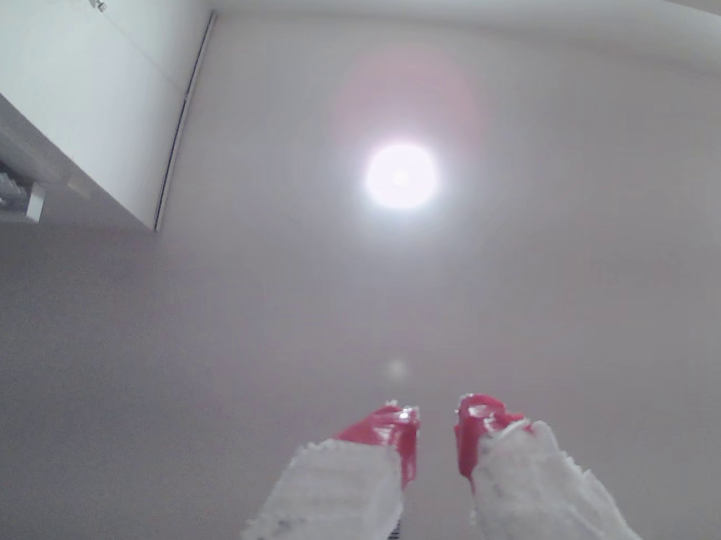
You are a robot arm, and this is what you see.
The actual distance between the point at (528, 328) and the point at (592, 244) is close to 6 inches.
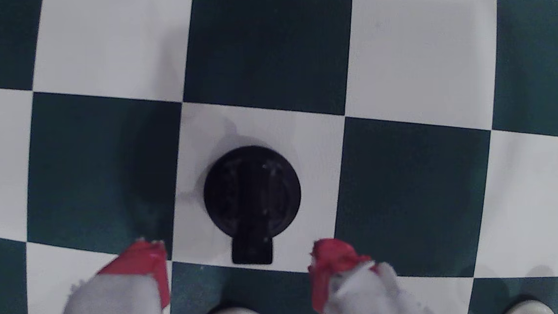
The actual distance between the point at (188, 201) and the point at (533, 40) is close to 4 inches.
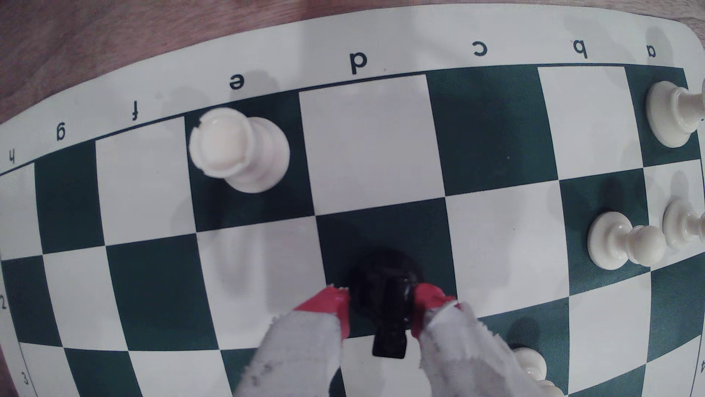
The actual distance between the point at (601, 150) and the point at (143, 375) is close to 7 inches.
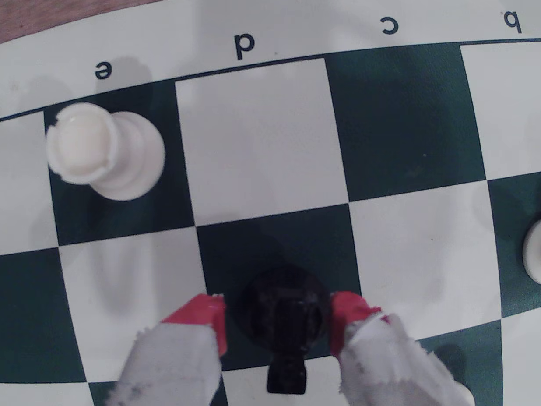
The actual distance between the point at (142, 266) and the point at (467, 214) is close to 3 inches.
